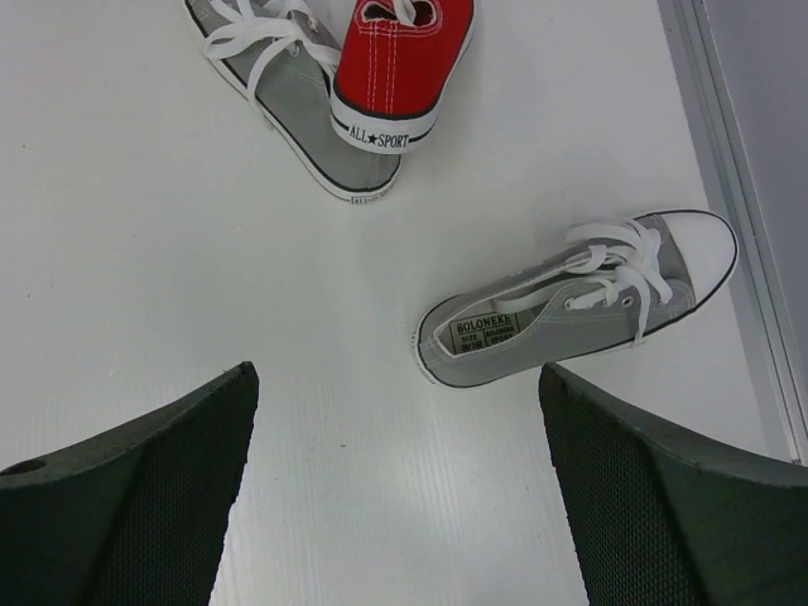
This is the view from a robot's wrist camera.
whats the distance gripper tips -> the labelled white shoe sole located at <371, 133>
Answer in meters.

Something like 0.178 m.

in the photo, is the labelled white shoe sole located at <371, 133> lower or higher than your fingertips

In the photo, the labelled white shoe sole located at <371, 133> appears higher than the fingertips.

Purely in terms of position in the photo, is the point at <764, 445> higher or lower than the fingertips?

In the photo, the point at <764, 445> appears lower than the fingertips.

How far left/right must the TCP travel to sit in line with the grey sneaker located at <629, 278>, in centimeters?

14.5 cm right to line up with the grey sneaker located at <629, 278>.

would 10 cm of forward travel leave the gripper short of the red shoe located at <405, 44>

yes

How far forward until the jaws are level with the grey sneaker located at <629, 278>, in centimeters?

The grey sneaker located at <629, 278>: 12.9 cm.

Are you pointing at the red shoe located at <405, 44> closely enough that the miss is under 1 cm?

no

